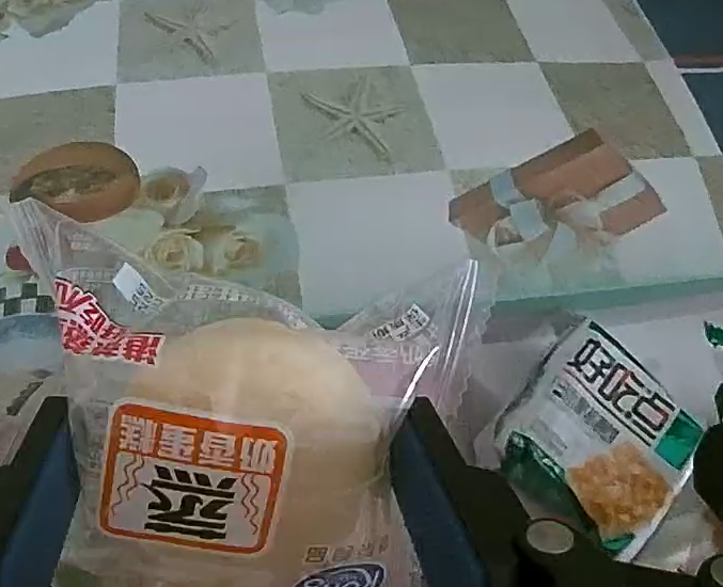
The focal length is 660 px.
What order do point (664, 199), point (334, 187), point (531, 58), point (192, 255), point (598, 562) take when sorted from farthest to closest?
point (531, 58) > point (664, 199) > point (334, 187) > point (192, 255) > point (598, 562)

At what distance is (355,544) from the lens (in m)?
0.12

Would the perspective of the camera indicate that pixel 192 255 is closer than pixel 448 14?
Yes

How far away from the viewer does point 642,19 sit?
328mm

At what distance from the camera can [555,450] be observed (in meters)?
0.19

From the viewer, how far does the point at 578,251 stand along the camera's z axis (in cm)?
25.6

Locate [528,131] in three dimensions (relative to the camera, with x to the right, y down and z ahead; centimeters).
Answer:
(7.5, -6.9, 27.7)

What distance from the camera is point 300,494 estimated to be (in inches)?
4.30

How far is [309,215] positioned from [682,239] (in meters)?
0.17

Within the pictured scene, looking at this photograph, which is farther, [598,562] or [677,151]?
[677,151]

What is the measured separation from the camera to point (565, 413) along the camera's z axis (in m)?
0.20

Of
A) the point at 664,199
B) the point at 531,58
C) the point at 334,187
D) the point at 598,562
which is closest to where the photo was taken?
the point at 598,562

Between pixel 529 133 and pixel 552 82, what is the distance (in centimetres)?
3.9

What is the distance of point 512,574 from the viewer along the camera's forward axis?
7.9cm

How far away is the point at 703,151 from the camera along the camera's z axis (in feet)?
0.95

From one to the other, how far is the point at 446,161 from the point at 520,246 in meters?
0.05

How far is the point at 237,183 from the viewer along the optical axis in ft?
0.81

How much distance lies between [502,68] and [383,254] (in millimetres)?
119

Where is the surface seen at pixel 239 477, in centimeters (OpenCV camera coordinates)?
(-1.9, 3.1, 10.5)

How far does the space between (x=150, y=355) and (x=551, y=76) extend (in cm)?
25.6

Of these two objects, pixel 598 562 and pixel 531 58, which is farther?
pixel 531 58

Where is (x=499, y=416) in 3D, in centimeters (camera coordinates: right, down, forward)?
(4.8, 4.2, 22.1)

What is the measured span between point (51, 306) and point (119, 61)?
4.77 inches
